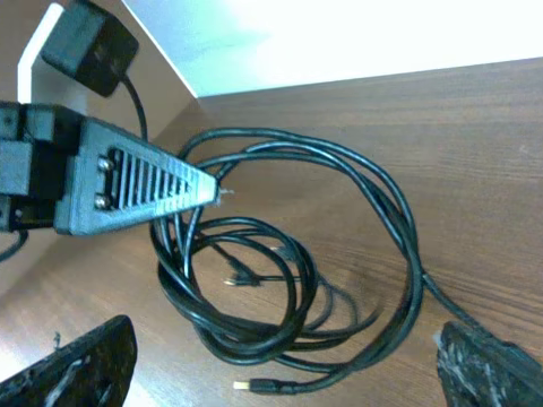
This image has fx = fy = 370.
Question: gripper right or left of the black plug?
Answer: right

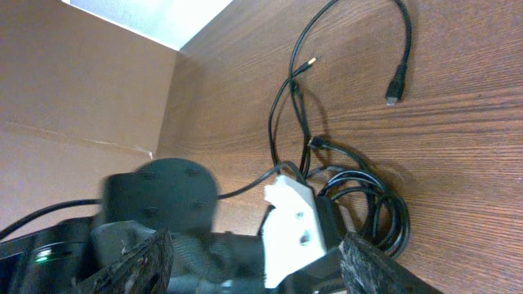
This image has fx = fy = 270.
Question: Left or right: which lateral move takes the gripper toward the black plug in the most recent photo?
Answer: right

